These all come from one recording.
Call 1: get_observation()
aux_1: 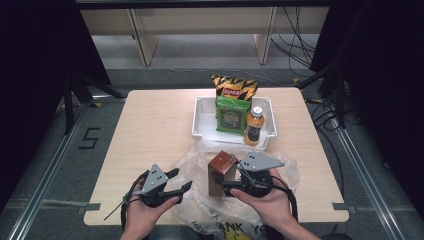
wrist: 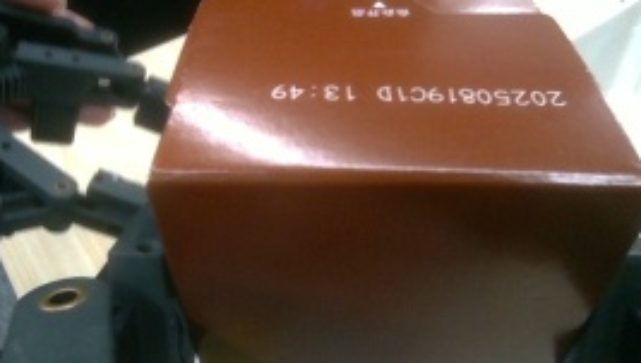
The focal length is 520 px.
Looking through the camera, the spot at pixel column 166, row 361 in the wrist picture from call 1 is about 0.077m away.
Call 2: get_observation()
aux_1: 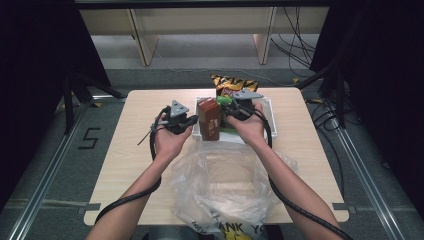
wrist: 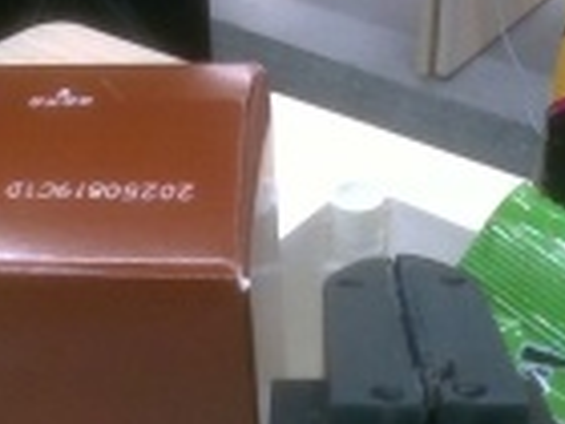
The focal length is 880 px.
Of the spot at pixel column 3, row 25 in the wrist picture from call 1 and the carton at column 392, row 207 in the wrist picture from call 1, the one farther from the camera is the spot at pixel column 3, row 25 in the wrist picture from call 1.
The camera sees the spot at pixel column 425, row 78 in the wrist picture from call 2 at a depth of 1.835m.
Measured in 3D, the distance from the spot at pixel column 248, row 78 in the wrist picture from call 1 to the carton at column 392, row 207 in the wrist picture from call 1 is 0.026m.
